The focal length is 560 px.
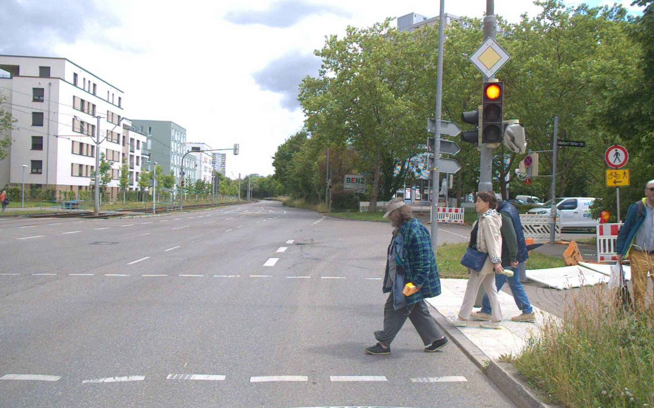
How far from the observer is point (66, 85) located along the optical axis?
71809mm

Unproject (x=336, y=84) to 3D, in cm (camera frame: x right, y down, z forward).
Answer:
(83, -945, 4601)

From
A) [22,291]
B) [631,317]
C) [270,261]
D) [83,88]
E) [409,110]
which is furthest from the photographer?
[83,88]

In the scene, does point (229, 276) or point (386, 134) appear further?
point (386, 134)

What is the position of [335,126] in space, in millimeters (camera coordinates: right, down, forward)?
(635, -5653, 42802)

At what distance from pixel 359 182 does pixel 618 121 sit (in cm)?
3944

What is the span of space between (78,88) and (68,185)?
12871 mm

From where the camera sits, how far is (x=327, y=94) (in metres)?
41.0

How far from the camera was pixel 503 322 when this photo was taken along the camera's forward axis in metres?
6.61

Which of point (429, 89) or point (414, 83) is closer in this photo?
point (429, 89)

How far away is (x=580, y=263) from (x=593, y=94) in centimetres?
1076

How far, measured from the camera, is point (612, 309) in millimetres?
4303

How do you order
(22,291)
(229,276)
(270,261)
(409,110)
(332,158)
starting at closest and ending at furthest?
(22,291), (229,276), (270,261), (409,110), (332,158)

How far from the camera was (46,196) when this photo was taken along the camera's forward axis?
65.5 m

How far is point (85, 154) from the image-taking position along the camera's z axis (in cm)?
7933

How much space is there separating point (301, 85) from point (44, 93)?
41962 millimetres

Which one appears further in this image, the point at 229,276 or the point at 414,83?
the point at 414,83

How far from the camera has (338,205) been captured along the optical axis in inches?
2105

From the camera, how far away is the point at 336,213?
46914mm

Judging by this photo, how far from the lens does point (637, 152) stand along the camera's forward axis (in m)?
20.3

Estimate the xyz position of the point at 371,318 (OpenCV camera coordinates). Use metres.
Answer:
(0.60, 1.45, 7.44)

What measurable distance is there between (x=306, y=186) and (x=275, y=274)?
2488 inches

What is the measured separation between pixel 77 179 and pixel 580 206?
66832mm
